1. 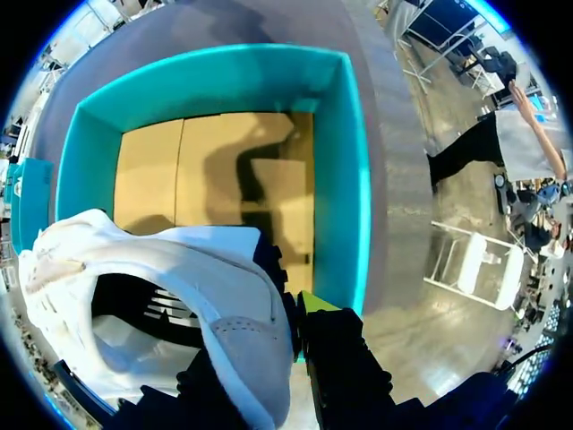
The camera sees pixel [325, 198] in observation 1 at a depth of 8.8 in.
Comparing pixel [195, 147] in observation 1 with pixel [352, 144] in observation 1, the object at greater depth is pixel [195, 147] in observation 1.
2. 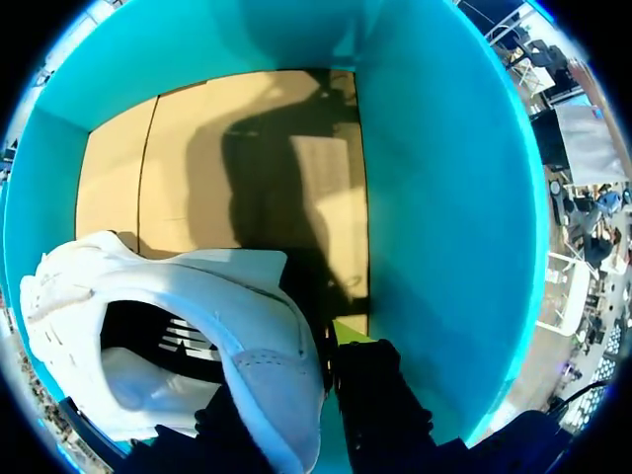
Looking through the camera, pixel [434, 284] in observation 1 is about 42.4 in away.
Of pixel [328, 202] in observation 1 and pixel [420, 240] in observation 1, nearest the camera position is pixel [328, 202] in observation 1.
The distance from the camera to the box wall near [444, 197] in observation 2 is 2.9 in.
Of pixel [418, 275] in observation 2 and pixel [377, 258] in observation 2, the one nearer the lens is pixel [418, 275] in observation 2.
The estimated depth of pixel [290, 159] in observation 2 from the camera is 6.1 in.
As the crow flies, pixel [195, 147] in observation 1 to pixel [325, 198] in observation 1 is 8.1 in.
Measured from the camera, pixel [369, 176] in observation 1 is 5.3 in away.
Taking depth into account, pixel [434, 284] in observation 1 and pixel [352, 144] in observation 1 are 61.5 in apart.
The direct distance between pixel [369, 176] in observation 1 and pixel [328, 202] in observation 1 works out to 3.2 in.
